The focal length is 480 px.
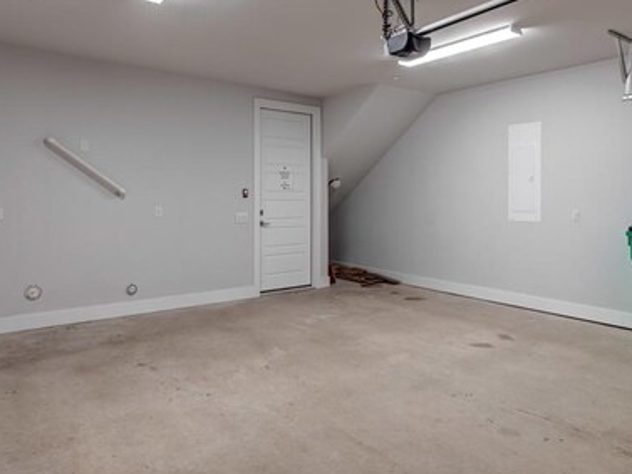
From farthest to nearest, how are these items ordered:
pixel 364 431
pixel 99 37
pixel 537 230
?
pixel 537 230 > pixel 99 37 > pixel 364 431

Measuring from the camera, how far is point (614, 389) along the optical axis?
3245 millimetres

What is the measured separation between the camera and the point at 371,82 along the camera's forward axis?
556cm

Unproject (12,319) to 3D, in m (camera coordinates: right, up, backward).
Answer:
(-2.77, -0.74, -4.44)

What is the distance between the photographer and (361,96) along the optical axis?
5800 millimetres

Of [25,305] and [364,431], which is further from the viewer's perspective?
[25,305]

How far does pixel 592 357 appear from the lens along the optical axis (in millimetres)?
3843

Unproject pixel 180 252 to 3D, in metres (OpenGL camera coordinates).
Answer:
(-1.52, -0.15, -5.40)

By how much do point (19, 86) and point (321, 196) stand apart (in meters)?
3.67

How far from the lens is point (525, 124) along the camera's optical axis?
17.4ft

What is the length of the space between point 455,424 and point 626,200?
320 centimetres

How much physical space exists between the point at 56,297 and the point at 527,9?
477cm

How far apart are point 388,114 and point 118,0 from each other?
12.3ft

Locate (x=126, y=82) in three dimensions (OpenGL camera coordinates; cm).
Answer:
(-199, 162, -489)

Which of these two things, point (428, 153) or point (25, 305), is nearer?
point (25, 305)

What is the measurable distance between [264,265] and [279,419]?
3437 mm

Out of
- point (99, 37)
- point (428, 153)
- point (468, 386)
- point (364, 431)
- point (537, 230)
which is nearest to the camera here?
point (364, 431)

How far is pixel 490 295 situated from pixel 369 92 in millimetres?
2816

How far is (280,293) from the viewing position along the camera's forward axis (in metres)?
6.19

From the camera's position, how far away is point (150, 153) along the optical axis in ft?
16.7

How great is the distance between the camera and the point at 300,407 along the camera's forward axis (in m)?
2.94

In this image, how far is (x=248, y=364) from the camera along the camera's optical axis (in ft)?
12.0

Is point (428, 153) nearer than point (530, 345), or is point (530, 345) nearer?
point (530, 345)
